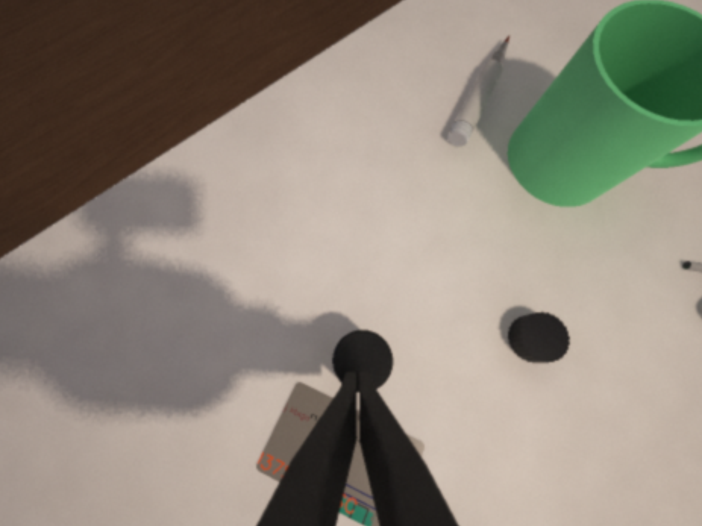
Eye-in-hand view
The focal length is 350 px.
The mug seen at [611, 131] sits 7.3 inches from the camera.
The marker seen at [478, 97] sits 10.1 inches from the camera.
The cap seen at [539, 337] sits 8.3 inches from the camera.
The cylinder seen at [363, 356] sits 7.0 inches from the camera.
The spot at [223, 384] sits 8.2 inches from the camera.
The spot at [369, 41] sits 11.3 inches from the camera.
